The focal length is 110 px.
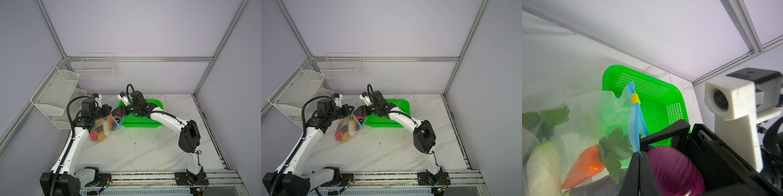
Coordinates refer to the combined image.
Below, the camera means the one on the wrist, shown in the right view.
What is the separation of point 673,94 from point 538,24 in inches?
21.56

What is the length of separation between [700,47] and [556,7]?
0.621 meters

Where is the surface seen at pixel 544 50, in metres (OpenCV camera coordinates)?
(-0.320, -0.131, 0.289)

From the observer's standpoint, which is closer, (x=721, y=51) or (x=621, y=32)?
(x=621, y=32)

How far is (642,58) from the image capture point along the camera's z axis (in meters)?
0.581

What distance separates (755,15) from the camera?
0.484m

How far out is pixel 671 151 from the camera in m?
0.121

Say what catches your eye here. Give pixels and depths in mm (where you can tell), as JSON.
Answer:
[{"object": "zipper", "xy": [636, 122]}, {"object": "purple onion", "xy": [672, 169], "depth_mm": 106}]

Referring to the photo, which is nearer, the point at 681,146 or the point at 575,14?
the point at 681,146

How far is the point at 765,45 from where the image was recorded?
665 mm

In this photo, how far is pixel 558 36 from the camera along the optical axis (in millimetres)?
327

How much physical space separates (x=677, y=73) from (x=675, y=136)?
0.669 meters

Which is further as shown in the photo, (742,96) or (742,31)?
(742,31)

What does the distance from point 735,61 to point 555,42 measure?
0.931 metres

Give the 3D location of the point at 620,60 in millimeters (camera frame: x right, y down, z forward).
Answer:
(-143, -156, 477)

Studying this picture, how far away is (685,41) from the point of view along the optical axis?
54.1cm

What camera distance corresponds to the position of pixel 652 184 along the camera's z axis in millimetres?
64

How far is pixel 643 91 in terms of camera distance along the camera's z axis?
0.471 m
